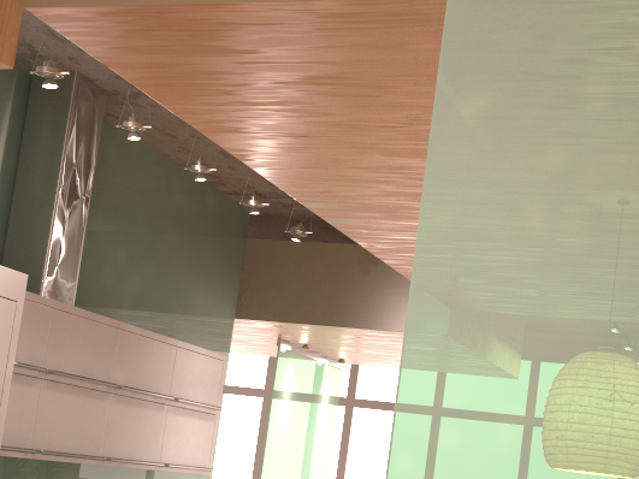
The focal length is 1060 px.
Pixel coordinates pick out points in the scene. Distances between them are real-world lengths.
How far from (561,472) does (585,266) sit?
0.25 meters

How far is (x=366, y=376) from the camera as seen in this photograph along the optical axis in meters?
11.7

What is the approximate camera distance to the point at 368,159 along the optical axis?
3.97 metres

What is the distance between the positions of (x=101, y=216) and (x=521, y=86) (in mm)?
4957

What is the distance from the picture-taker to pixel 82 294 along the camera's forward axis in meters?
5.93

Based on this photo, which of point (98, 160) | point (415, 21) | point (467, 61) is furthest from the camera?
point (98, 160)

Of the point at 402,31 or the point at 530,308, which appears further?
the point at 402,31

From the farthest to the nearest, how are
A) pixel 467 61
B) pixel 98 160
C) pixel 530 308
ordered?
1. pixel 98 160
2. pixel 467 61
3. pixel 530 308

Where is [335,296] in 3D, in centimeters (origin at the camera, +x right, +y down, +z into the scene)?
(11, 39, 723)

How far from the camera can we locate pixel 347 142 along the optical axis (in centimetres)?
381

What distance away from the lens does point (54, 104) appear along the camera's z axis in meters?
5.40

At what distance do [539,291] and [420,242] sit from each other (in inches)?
6.6

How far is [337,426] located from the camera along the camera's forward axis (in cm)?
1170

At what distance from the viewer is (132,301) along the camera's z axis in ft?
20.9

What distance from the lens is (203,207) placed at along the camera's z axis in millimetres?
7080

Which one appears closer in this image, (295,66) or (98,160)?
(295,66)

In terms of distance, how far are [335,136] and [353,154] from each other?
19 centimetres

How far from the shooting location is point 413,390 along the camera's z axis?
129 cm

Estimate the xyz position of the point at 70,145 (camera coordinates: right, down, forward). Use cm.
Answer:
(-119, -44, 536)

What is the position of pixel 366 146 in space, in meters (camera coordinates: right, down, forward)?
(0.17, -0.32, 3.82)

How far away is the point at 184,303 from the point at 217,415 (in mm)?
790

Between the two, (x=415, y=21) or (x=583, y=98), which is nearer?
(x=583, y=98)

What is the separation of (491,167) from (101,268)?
16.3 ft
